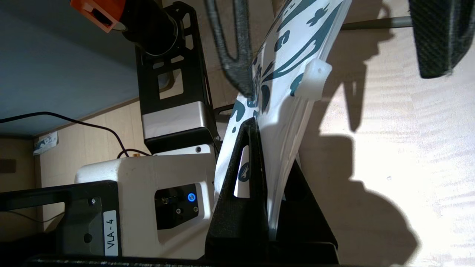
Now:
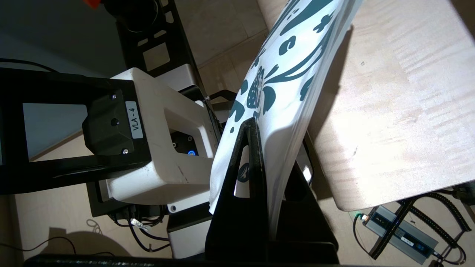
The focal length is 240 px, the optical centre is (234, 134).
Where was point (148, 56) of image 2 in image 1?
[163, 80]
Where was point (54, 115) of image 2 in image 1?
[78, 95]
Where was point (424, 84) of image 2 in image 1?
[464, 227]
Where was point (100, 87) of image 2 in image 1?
[75, 199]
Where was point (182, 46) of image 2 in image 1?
[198, 79]
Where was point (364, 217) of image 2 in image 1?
hidden
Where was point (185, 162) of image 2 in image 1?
[171, 251]
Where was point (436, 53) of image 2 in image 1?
out of view
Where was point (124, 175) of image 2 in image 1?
out of view
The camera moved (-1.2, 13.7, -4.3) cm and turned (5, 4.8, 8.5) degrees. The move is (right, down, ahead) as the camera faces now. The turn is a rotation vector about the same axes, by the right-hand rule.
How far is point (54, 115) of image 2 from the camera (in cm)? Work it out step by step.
In image 1: (78, 95)
Lens distortion: small
With the camera's turn undone = (78, 95) rotated by (-5, -4.8, -8.5) degrees = (46, 141)
Shift in y = 141 - 115 = 26 px
Pixels from centre = 141 - 134 = 7 px
Depth = (focal length · move down - pixels from centre · move ahead) / shift = (240 · 13.7 - 7 · (-4.3)) / 26 = (3288 - (-30.1)) / 26 = 3318.1 / 26 = 127.6 cm
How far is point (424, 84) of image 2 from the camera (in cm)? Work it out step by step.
In image 1: (464, 227)
Lens distortion: too large to triangulate
Estimated depth ≈ 28.1 cm
